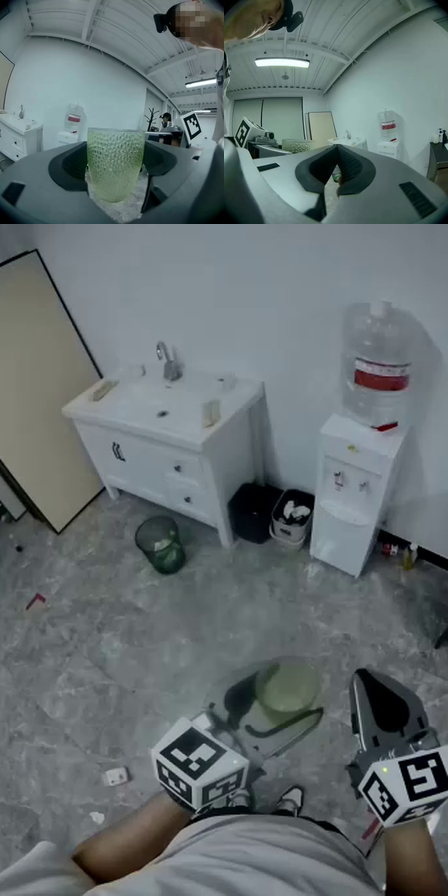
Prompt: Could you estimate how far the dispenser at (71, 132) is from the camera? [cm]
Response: About 90.6 cm

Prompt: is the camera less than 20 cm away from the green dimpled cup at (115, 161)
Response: Yes

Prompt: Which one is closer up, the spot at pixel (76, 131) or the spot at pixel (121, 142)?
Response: The spot at pixel (121, 142)

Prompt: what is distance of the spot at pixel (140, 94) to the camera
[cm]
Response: About 179.6 cm

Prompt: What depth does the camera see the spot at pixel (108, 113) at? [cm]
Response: About 140.3 cm

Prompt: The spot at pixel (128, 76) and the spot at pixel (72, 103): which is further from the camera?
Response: The spot at pixel (128, 76)

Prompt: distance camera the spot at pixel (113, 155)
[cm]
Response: About 8.0 cm

